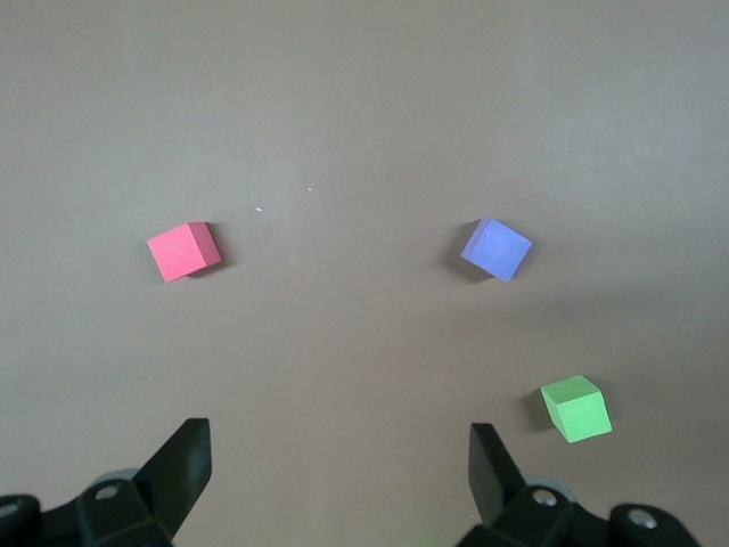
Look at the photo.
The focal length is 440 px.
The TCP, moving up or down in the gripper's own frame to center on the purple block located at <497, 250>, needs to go 6 centimeters up.
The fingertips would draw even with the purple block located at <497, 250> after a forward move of 40 centimeters.
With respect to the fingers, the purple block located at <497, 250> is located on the right.
